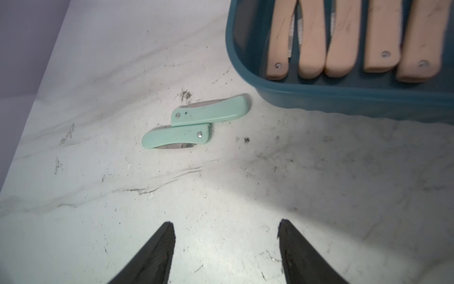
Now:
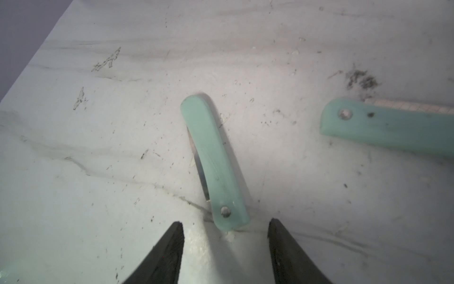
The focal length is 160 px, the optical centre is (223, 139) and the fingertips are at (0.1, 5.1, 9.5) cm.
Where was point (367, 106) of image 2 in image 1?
[184, 109]
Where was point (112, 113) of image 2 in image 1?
[79, 164]
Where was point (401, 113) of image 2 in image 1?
[195, 109]
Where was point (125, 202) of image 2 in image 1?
[100, 209]
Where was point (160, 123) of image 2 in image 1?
[107, 157]
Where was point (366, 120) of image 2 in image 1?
[184, 115]
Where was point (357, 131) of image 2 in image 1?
[182, 121]
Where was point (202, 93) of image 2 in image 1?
[124, 130]
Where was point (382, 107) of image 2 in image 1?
[189, 106]
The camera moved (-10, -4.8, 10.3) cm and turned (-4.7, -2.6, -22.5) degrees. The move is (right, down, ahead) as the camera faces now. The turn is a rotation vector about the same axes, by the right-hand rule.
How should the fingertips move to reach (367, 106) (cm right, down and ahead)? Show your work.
Match in image 1: (184, 109)
Lens distortion: small
Without the rotation = (184, 109) rotated by (4.7, 2.6, 22.5) degrees = (208, 84)
Shift in x = 208 - 367 = -159 px
Pixels from centre = 208 - 223 = -15 px
Depth = (focal length · move right - pixels from centre · move ahead) / shift = (160 · (-10) - (-15) · 10.3) / (-159) = (-1600 - (-154.5)) / (-159) = -1445.5 / (-159) = 9.1 cm
Right of the camera = (x - centre x) · depth / focal length = (367 - 223) · 9.1 / 160 = 8.2 cm
Down from the camera = (y - centre y) · depth / focal length = (106 - 139) · 9.1 / 160 = -1.9 cm
Offset = (right, down, depth) - fingertips = (8.2, -1.9, 9.1) - (0.1, 5.1, 9.5) = (8.1, -7.0, -0.4) cm
Between the fingers? no
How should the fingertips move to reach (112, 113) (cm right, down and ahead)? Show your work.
Match in image 1: (79, 164)
Lens distortion: small
Without the rotation = (79, 164) rotated by (4.7, 2.6, 22.5) degrees = (95, 97)
Shift in x = 95 - 112 = -17 px
Pixels from centre = 95 - 223 = -128 px
Depth = (focal length · move right - pixels from centre · move ahead) / shift = (160 · (-10) - (-128) · 10.3) / (-17) = (-1600 - (-1318.4)) / (-17) = -281.6 / (-17) = 16.6 cm
Right of the camera ≈ -11.6 cm
Down from the camera ≈ -2.5 cm
Offset = (right, down, depth) - fingertips = (-11.6, -2.5, 16.6) - (0.1, 5.1, 9.5) = (-11.7, -7.6, 7.1) cm
Between the fingers? no
